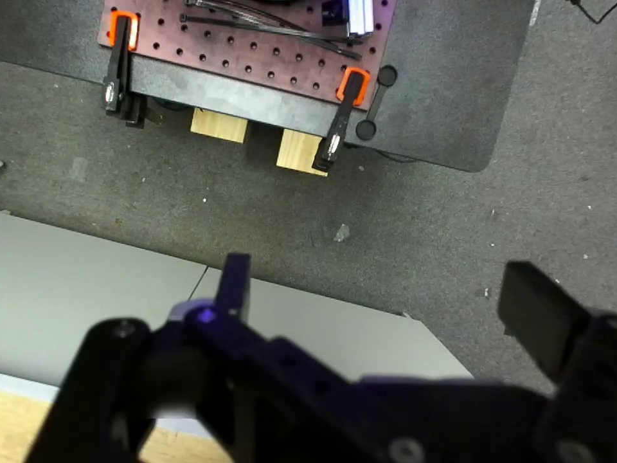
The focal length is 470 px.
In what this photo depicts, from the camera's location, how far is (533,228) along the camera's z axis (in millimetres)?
1566

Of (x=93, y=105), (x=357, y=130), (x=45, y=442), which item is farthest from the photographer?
(x=93, y=105)

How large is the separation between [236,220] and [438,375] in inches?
29.28

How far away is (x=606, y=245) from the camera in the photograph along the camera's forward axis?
1599 mm

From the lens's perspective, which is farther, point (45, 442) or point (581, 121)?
point (581, 121)

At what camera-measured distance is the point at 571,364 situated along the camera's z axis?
0.319 ft

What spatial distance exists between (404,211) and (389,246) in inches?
4.79

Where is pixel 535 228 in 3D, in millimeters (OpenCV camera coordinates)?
(722, -9, 1567)

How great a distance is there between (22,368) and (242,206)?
96.1 centimetres

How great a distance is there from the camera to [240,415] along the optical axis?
98 mm

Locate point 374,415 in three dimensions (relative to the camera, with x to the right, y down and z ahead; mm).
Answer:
(10, 30, 77)

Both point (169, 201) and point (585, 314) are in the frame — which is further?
point (169, 201)

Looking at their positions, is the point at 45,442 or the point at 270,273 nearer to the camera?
the point at 45,442

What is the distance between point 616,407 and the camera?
84 millimetres

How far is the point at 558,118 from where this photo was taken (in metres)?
1.522

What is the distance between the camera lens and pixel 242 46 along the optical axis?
52.7 cm

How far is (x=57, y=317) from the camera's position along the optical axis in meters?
0.700

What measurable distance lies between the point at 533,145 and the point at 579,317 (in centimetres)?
155.8

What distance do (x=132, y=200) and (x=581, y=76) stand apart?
4.692ft

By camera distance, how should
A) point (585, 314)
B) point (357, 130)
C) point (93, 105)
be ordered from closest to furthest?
point (585, 314)
point (357, 130)
point (93, 105)

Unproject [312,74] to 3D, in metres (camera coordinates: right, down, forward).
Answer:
(0.003, -0.178, 0.536)

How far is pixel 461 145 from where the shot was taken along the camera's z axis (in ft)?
1.868

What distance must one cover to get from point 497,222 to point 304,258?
2.055ft
